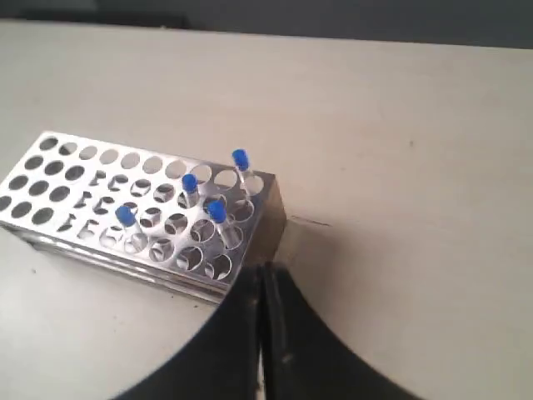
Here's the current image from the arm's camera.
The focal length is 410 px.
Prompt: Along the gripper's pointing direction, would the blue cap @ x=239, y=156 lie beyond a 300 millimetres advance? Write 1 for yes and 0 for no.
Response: 0

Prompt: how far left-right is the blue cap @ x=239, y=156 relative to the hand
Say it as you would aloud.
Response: Nineteen millimetres to the left.

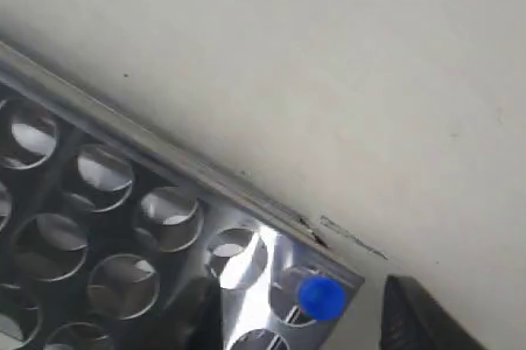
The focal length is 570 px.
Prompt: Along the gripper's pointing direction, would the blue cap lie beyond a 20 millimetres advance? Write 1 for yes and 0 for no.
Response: 1

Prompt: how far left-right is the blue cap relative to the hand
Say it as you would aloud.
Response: Five millimetres to the right.

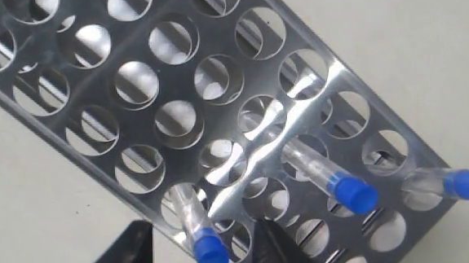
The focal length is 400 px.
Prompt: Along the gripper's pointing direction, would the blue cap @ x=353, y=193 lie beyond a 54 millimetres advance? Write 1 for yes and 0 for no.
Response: 0

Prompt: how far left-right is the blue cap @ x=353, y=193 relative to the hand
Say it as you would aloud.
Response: Fifty-four millimetres to the right.

